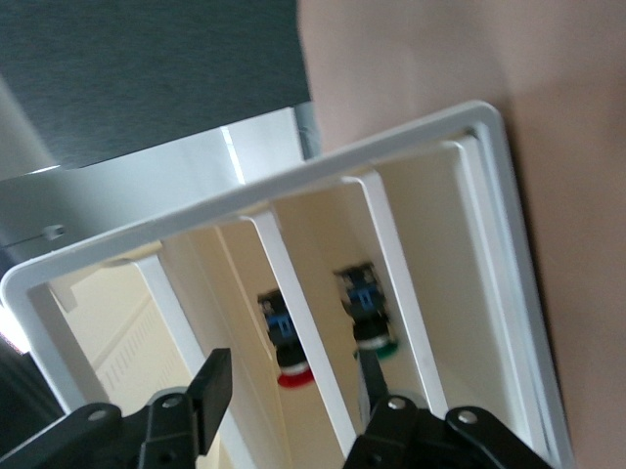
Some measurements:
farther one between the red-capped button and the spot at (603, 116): red-capped button
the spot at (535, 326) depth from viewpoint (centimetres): 25.6
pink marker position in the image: can't see any pink marker
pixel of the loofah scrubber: not in the image
